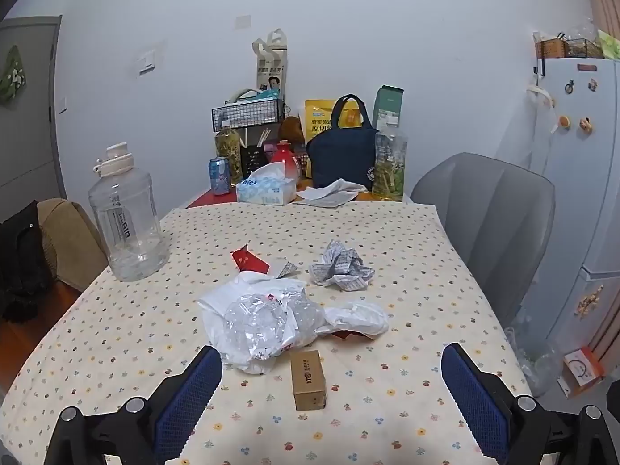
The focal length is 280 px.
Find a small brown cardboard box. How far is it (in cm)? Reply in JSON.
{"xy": [308, 380], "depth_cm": 21.4}
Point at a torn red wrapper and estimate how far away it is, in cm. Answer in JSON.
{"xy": [248, 259], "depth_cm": 41.5}
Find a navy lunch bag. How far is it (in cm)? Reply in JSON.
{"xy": [341, 156], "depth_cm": 73.0}
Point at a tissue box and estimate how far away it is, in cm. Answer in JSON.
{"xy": [266, 190], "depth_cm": 63.7}
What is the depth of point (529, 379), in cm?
81.1
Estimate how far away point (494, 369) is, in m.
0.248
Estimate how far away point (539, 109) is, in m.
0.793
